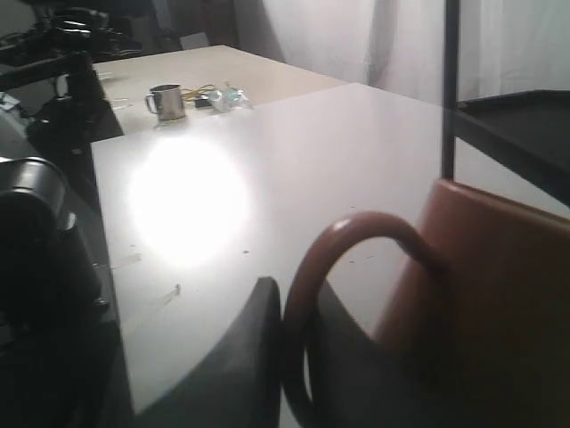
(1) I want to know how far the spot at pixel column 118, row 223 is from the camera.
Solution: 69 centimeters
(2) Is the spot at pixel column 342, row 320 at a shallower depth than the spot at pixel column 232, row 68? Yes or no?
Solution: yes
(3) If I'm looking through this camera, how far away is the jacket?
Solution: not in this picture
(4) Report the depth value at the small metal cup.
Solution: 122 centimeters
